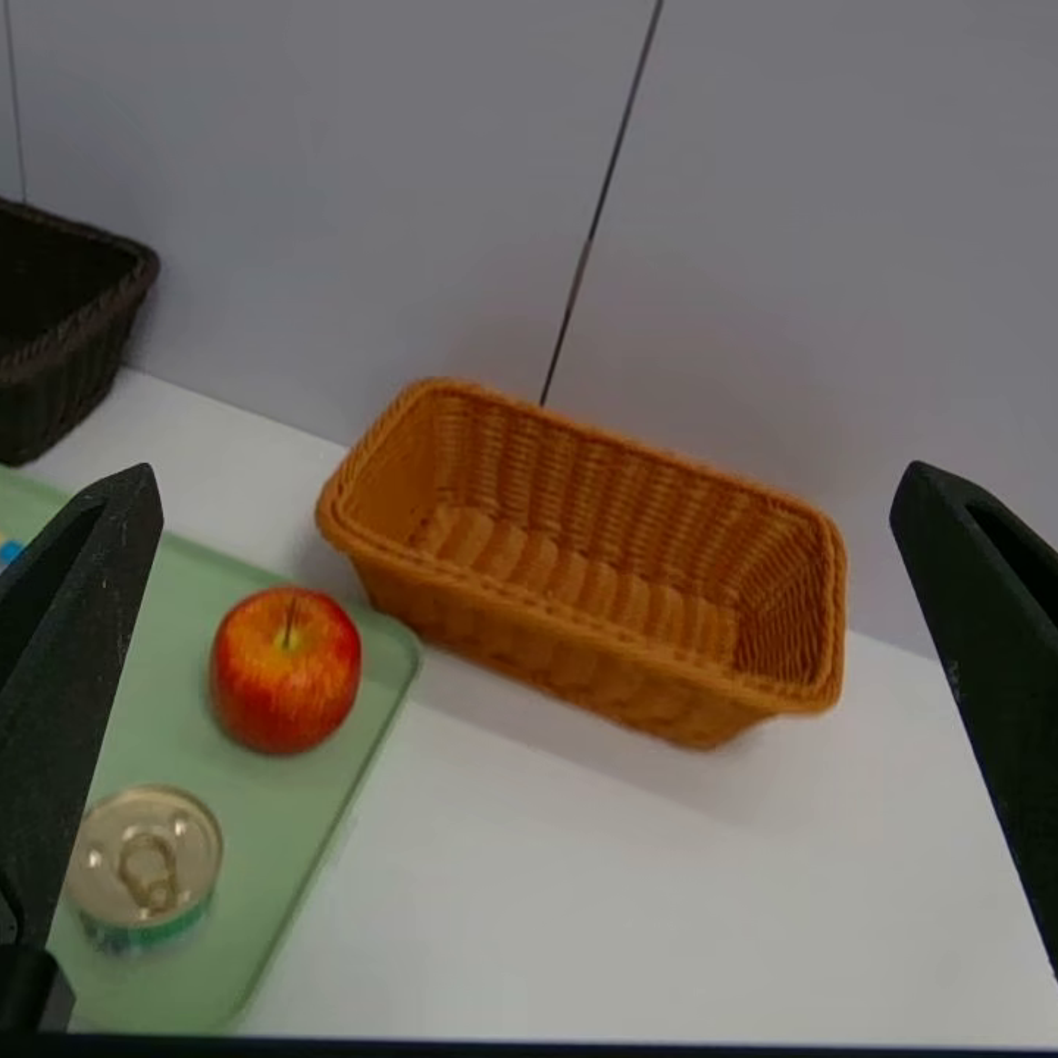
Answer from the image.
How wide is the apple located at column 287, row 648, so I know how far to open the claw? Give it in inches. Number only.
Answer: 2.8
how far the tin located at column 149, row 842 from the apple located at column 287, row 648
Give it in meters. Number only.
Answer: 0.106
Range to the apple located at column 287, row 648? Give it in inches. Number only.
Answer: 18.1
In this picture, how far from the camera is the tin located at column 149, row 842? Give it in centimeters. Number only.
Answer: 40.6
